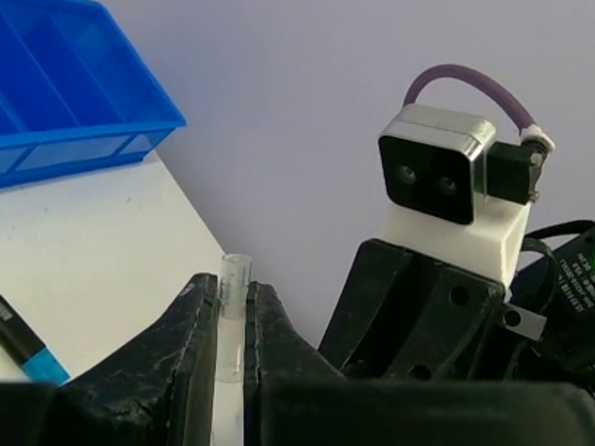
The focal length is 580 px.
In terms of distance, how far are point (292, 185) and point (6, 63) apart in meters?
0.382

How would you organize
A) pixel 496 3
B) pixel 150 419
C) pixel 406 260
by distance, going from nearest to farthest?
pixel 150 419, pixel 406 260, pixel 496 3

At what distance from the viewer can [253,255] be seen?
2.705 feet

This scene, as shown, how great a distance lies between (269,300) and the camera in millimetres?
125

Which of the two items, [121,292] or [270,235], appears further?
[270,235]

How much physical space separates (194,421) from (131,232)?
0.583 meters

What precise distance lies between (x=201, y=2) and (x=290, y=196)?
0.959ft

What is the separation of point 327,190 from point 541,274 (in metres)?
0.501

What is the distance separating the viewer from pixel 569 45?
2.154 feet

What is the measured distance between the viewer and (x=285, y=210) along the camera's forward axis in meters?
0.797

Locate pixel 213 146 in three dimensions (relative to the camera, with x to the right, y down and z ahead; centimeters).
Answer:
(-12.0, -10.9, 81.2)

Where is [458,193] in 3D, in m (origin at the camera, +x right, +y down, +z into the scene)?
(0.063, -0.012, 0.229)

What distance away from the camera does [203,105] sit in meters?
0.806

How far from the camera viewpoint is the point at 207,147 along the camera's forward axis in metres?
0.816

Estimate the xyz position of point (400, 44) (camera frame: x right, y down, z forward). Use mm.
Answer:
(124, -218, 711)

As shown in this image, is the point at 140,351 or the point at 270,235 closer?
the point at 140,351

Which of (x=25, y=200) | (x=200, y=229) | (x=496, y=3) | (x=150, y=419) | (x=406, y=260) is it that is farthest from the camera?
(x=200, y=229)

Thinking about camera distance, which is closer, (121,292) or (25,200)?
(25,200)

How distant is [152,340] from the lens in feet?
0.322

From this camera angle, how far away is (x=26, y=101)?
57.8 cm

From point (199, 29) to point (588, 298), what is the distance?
0.656m

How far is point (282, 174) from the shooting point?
0.789 m

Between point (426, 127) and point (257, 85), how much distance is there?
0.576 m
